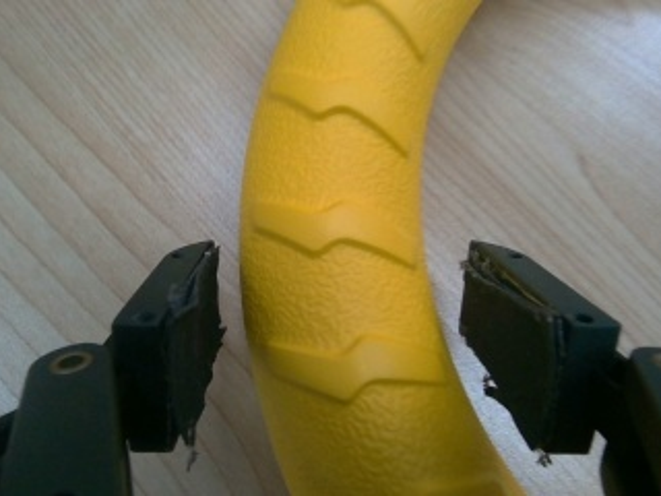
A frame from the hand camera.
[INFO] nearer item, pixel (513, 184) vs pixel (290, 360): pixel (290, 360)
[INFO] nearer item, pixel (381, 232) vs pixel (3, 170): pixel (381, 232)
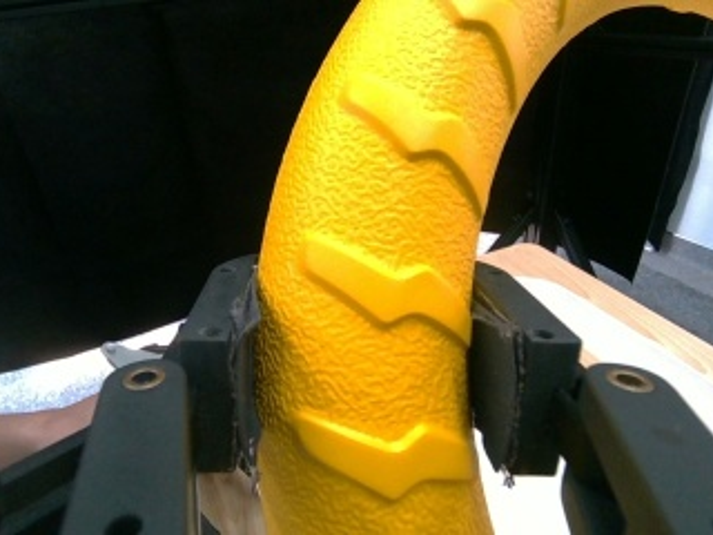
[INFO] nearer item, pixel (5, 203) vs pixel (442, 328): pixel (442, 328)
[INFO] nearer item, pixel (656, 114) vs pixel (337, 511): pixel (337, 511)
